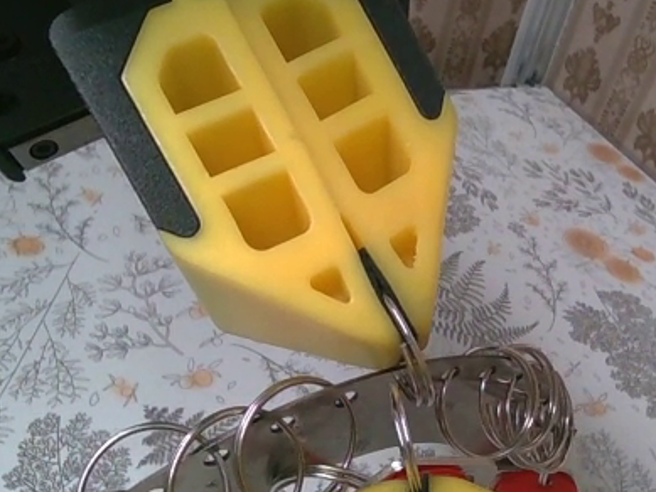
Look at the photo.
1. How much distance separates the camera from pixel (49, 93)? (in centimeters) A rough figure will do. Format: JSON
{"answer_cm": 13}
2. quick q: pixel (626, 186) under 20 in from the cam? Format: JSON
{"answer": false}
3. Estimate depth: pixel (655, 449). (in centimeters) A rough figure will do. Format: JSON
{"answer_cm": 41}
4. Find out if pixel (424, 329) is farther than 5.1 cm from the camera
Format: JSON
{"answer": true}
